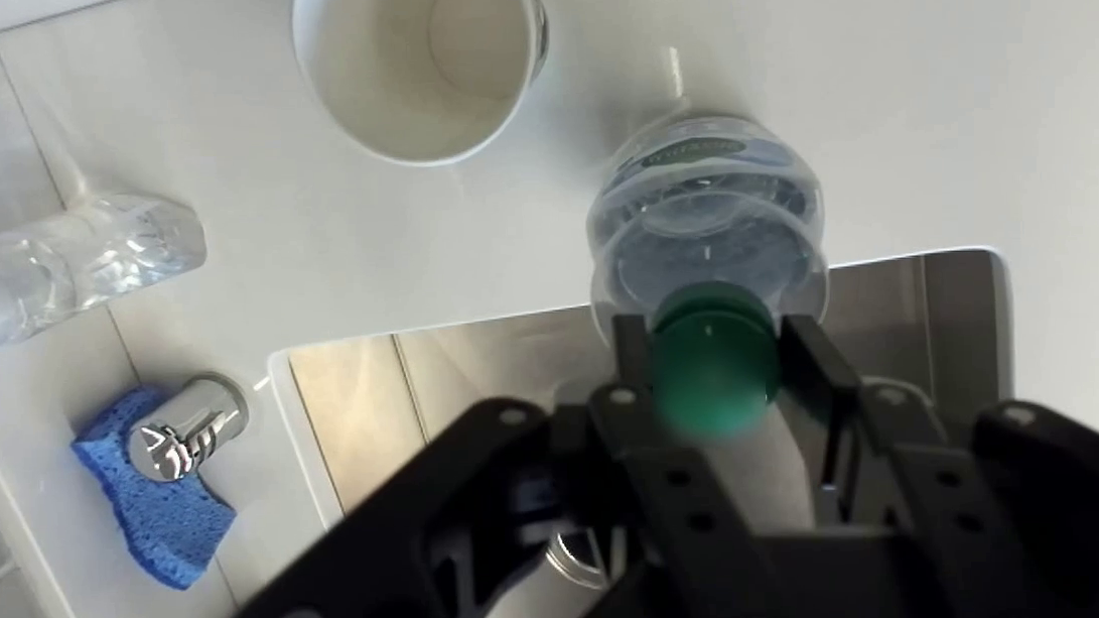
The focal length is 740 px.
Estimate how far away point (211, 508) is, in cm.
47.4
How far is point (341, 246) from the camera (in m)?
0.416
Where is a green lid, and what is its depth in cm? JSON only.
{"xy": [714, 364], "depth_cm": 16.9}
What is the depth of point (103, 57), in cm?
39.9
